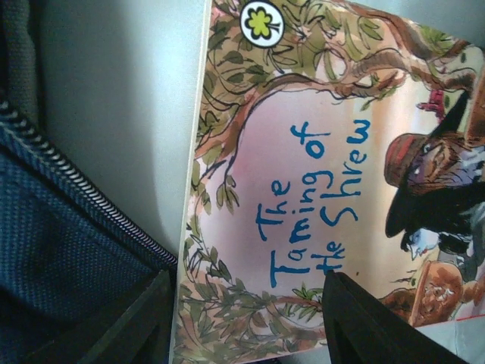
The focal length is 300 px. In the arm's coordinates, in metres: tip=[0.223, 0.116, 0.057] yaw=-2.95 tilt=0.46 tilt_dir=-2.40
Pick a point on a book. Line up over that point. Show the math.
Book: pixel (303, 190)
Going straight down, the gripper lands at: (237, 274)
Error right in the picture ≈ 0.025 m
Error up in the picture ≈ 0.029 m
Picture right, in the arm's axes = (cos(yaw), sin(yaw)) = (cos(-2.95), sin(-2.95)) = (-0.982, -0.190)
Picture up, in the arm's axes = (-sin(yaw), cos(yaw)) = (0.190, -0.982)
Move = error right × picture right + error up × picture up = 0.025 × (-0.982, -0.190) + 0.029 × (0.190, -0.982) = (-0.019, -0.033) m
New position = tip + move = (0.223, 0.116) + (-0.019, -0.033) = (0.204, 0.083) m
Length of the move = √((-0.019)² + (-0.033)²) = 0.038 m
Lined up to begin with (within 0.02 m)? 0.038 ≥ 0.02, so no
